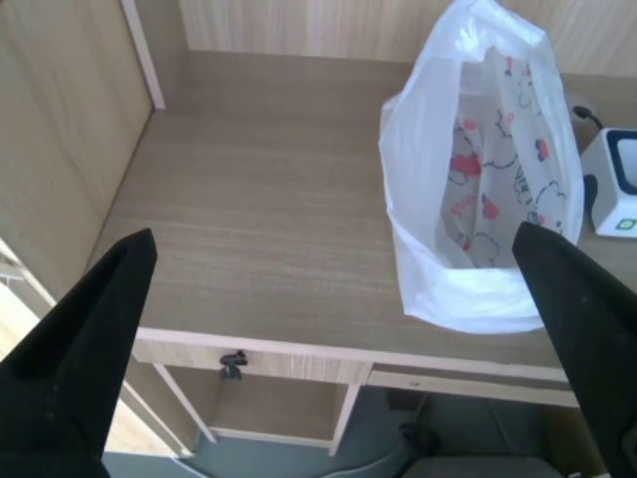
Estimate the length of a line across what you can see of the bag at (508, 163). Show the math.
Physical size ~ 16.5 cm
Opposite edges: (384, 178), (577, 155)
Size in the image = sqrt((577 - 384)**2 + (178 - 155)**2) = 194 px
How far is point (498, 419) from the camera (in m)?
1.063
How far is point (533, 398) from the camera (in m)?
0.552
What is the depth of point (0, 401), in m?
0.075
